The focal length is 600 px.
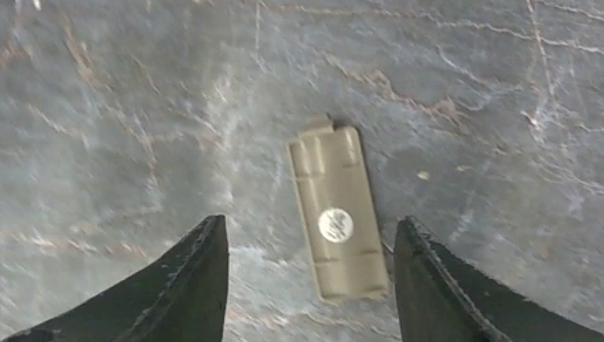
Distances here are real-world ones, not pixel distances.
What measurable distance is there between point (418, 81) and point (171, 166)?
0.291 ft

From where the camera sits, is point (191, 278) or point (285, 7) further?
point (285, 7)

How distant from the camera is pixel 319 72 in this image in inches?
7.66

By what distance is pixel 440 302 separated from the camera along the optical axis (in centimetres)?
9.2

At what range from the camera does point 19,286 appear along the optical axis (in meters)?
0.222

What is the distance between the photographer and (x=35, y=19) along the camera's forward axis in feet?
0.692

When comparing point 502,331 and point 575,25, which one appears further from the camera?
point 575,25

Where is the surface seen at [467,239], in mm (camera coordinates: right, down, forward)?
(54, 22, 191)

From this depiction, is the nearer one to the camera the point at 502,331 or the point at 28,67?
the point at 502,331

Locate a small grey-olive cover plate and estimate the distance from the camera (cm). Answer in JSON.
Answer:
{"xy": [339, 213], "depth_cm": 19.6}

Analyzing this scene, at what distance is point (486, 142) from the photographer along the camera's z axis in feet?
0.614

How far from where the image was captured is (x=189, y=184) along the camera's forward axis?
206 millimetres

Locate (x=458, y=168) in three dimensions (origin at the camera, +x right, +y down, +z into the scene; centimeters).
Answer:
(5.0, -0.1, 18.9)

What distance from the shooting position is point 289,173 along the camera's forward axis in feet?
0.655

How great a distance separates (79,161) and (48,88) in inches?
1.10

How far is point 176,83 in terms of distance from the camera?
0.668 feet

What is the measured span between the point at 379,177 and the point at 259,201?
0.135 ft

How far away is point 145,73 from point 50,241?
0.071m
